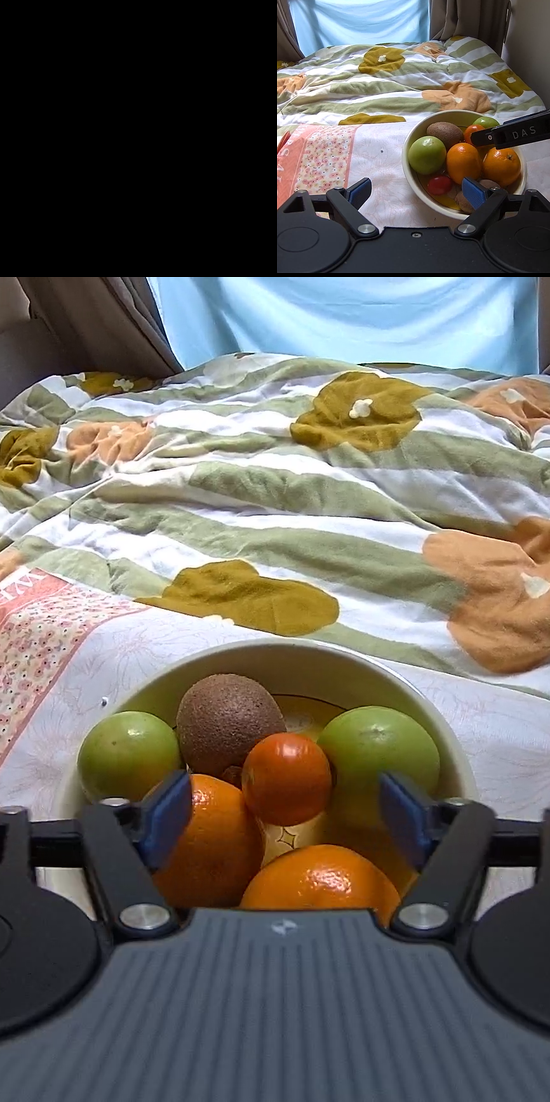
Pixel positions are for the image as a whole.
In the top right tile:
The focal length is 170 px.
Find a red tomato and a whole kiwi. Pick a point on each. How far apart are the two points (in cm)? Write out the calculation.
Red tomato: pixel (439, 184), depth ≈ 22.4 cm
Whole kiwi: pixel (445, 131), depth ≈ 25.9 cm
Difference in the image plane ≈ 7.5 cm
Depth difference = 25.9 − 22.4 = 3.5 cm
Straight-line distance = √(difference in the image plane² + depth difference²) = √(7.5² + 3.5²) = 8.3 cm
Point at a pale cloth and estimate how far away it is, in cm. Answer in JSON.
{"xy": [383, 165], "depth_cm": 27.7}
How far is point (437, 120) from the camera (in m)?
0.30
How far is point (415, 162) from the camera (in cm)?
23.4
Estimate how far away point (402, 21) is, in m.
1.15
